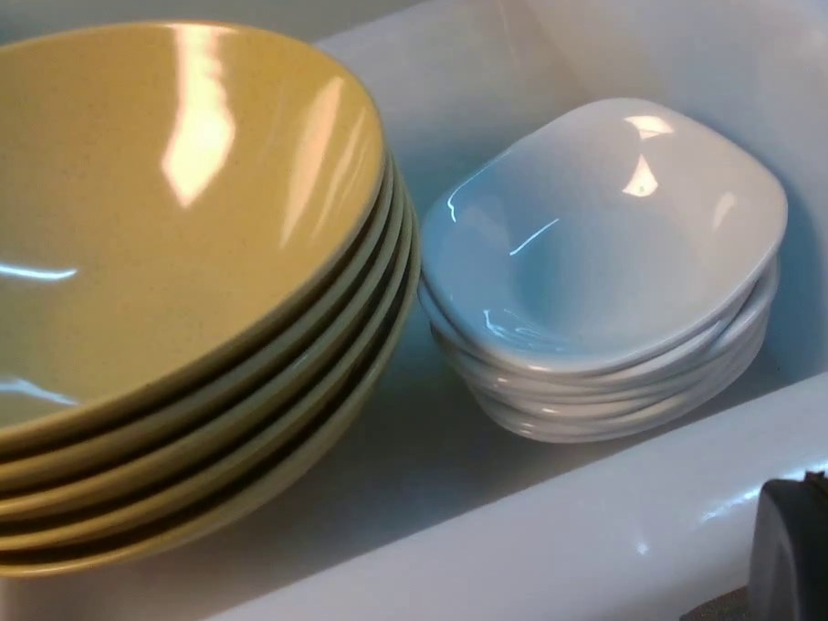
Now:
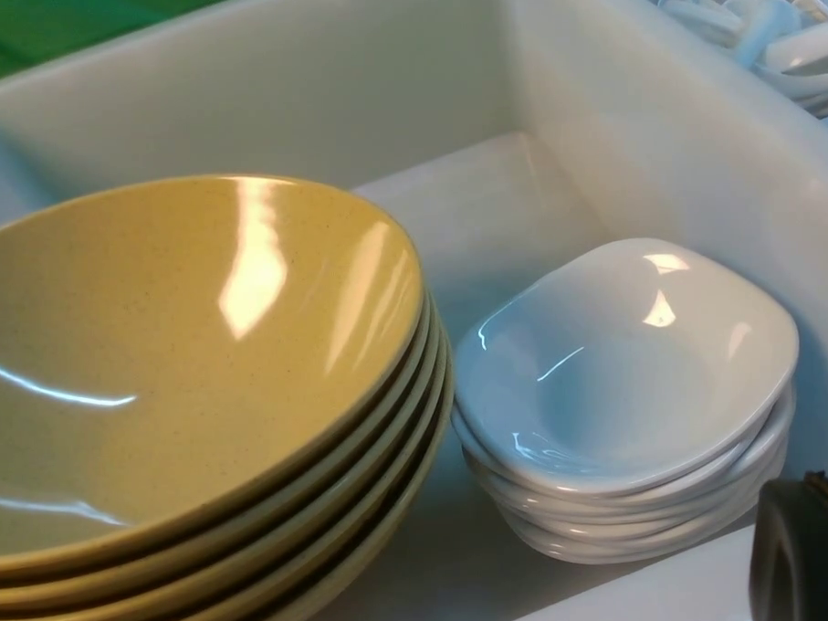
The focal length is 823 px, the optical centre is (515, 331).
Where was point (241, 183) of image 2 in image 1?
[181, 31]
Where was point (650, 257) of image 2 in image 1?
[632, 120]
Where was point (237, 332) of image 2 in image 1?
[184, 200]
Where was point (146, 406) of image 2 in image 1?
[91, 280]
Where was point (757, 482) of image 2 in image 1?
[735, 362]
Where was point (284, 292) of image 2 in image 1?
[233, 155]
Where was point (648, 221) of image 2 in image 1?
[630, 82]
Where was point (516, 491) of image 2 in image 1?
[486, 370]
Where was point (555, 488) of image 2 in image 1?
[527, 367]
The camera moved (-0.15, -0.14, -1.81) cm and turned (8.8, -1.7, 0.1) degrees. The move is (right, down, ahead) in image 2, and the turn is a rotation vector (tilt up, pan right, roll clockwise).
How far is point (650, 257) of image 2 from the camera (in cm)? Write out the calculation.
In image 1: (632, 120)
Lens distortion: small
With the camera's turn undone = (632, 120) rotated by (-8.8, 1.7, -0.1) degrees = (653, 250)
Parallax in y = 250 - 257 = -7 px, too small to triangulate
Estimated depth ≈ 36.4 cm
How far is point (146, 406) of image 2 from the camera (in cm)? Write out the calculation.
In image 1: (91, 280)
Lens distortion: small
With the camera's turn undone = (91, 280) rotated by (-8.8, 1.7, -0.1) degrees = (121, 407)
Parallax in x = 121 - 146 = -25 px
Pixels from centre = 121 - 515 = -394 px
Depth = (focal length * move right - pixels from centre * move ahead) / parallax = (823 * (-0.15) - (-394) * (-1.81)) / (-25) = (-123.45 - 713.14) / (-25) = -836.59 / (-25) = 33.5 cm
